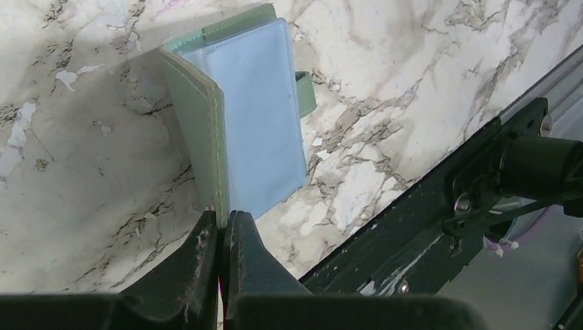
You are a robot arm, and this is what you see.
Question: How far back from the card holder at (x=255, y=114) is point (x=351, y=212) along the optical axis?
Answer: ~103 millimetres

Question: Compute the depth of point (x=464, y=78) in camera coordinates.
Answer: ~387 millimetres

Question: Am I right that point (x=120, y=129) is closer to the camera than point (x=290, y=201), or not? Answer yes or no.
Answer: yes

Question: Is point (x=364, y=138) at a shallower depth than point (x=481, y=236)? Answer yes or no.
Answer: yes

Question: Find the depth of point (x=44, y=147).
Answer: ~168 millimetres

Question: Estimate how far point (x=481, y=236) lies from point (x=290, y=201) in the physical scene.
Answer: ~283 millimetres

Question: Give the 3D distance separating point (x=364, y=138) and the card holder at (x=255, y=114).
Answer: ~119 millimetres

